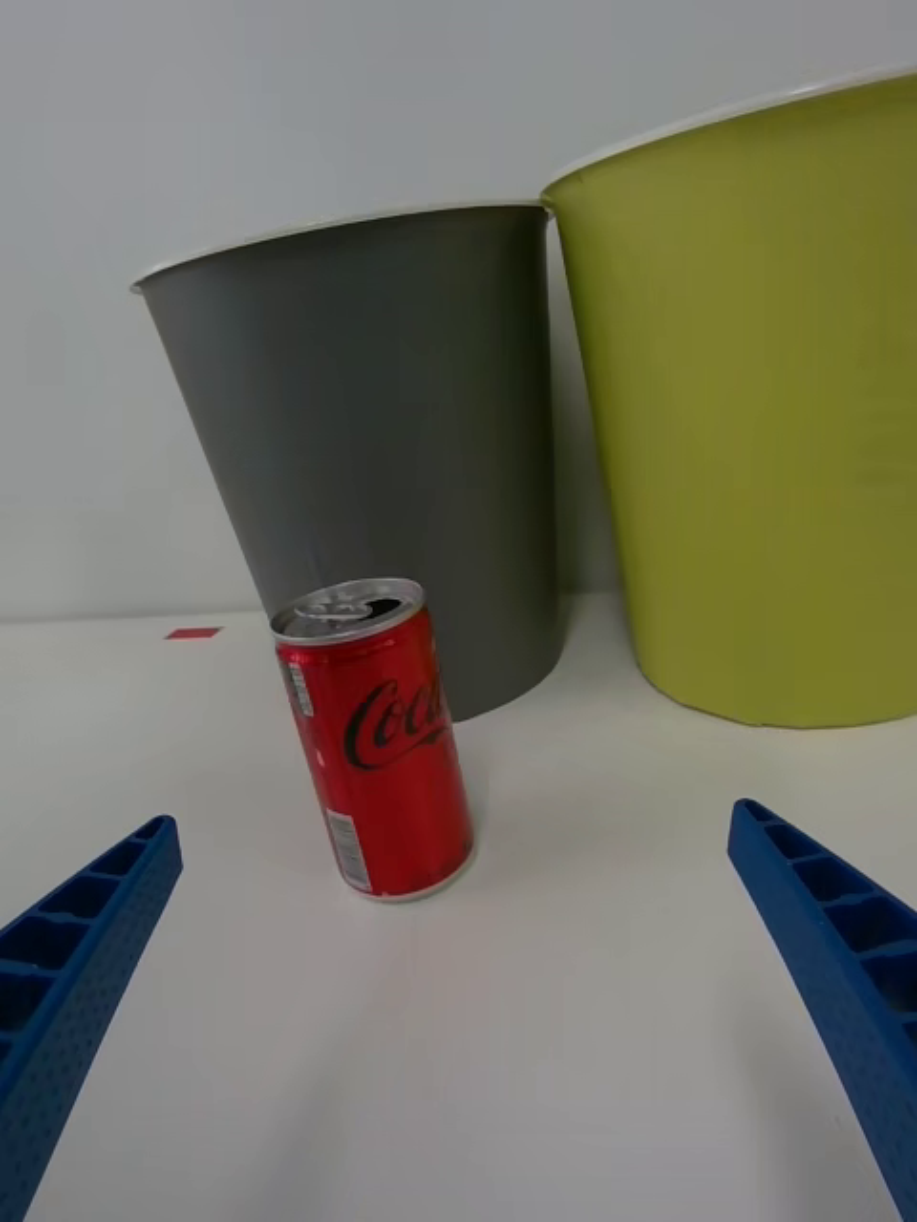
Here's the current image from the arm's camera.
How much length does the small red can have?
113 mm

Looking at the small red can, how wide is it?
48 mm

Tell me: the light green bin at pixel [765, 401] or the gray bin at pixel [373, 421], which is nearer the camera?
the light green bin

